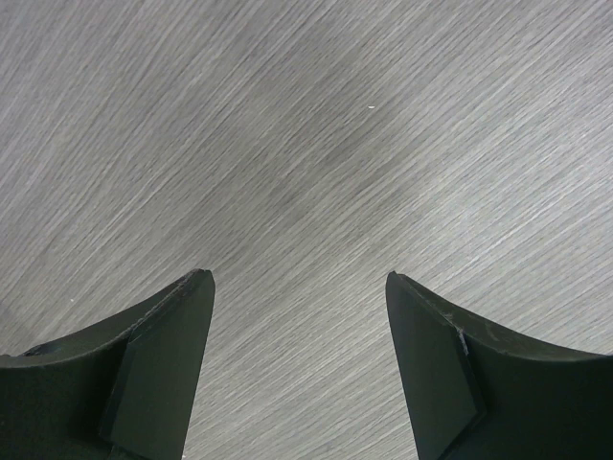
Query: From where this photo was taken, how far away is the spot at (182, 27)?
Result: 208 millimetres
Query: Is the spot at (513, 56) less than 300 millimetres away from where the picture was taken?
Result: Yes
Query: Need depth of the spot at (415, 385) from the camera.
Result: 112 millimetres
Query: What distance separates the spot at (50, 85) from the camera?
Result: 230 millimetres
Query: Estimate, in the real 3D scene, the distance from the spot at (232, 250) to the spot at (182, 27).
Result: 132 millimetres
